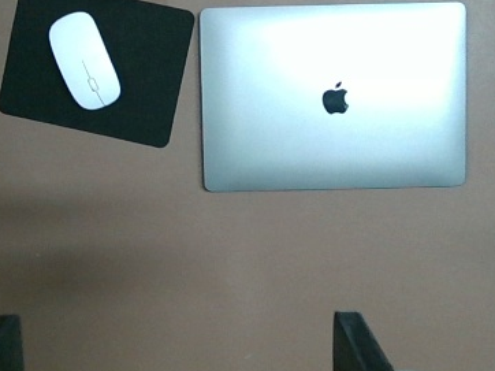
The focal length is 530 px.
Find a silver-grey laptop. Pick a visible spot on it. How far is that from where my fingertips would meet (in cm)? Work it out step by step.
Where the fingertips would meet: at (180, 324), depth ≈ 16.4 cm
Silver-grey laptop: at (326, 96), depth ≈ 60.8 cm
Ahead = object depth − fingertip depth = 60.8 − 16.4 = 44.4 cm
Right of the fingertips ≈ 13.9 cm
Down from the fingertips ≈ -9.3 cm
Straight-line distance = √(ahead² + right² + down²) = √(44.4² + 13.9² + (-9.3)²) = 47.4 cm
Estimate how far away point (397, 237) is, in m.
0.621
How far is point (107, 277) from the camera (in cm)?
63.2
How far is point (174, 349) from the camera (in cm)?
63.6
